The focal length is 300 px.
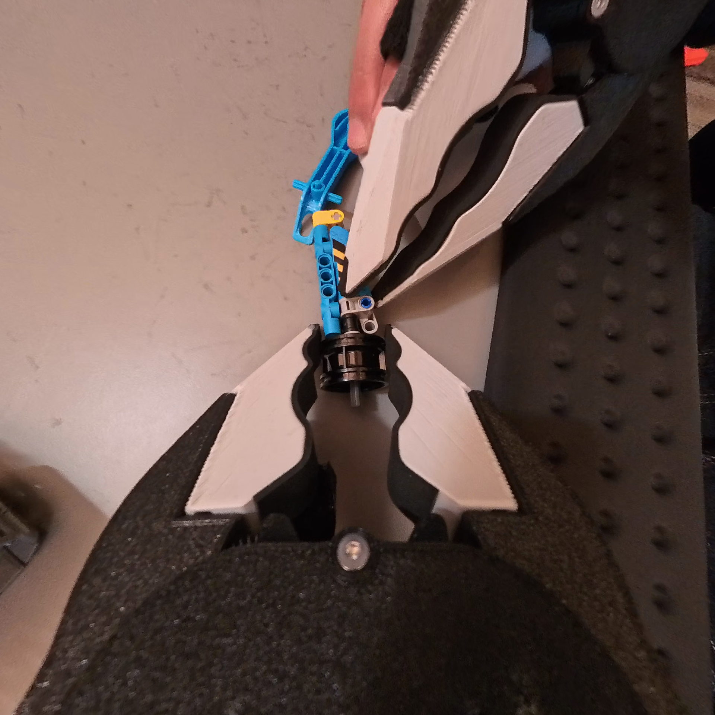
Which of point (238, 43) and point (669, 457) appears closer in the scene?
point (669, 457)

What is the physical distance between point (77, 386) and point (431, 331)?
0.17 m

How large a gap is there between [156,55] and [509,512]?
12.03 inches

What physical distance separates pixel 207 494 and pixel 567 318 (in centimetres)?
16.5

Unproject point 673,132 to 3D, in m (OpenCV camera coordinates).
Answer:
(0.192, -0.137, 0.183)

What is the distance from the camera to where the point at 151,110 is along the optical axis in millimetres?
182

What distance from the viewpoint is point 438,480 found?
6.8cm

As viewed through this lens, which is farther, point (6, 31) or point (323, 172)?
point (6, 31)

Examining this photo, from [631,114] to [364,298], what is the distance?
0.691ft

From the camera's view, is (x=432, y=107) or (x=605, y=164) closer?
(x=432, y=107)

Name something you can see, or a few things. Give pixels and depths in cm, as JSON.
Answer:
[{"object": "black wheel hub", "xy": [353, 361], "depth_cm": 12.7}, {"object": "blue pin", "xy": [366, 302], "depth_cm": 13.7}, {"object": "blue holed beam", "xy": [325, 270], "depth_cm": 13.9}, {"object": "curved blue panel", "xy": [329, 162], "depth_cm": 17.0}, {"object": "pale table", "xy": [155, 193], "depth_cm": 16.8}, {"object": "yellow connector", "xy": [327, 217], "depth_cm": 15.1}]

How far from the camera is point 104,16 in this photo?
7.75 inches

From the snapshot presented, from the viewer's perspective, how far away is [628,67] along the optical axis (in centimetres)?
9.9

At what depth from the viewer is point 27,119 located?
6.81 inches

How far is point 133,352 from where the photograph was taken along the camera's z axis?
14.6 cm

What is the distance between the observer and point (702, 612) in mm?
118

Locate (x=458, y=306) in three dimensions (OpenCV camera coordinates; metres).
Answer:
(0.055, -0.028, 0.165)

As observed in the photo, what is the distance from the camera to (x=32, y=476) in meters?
0.13
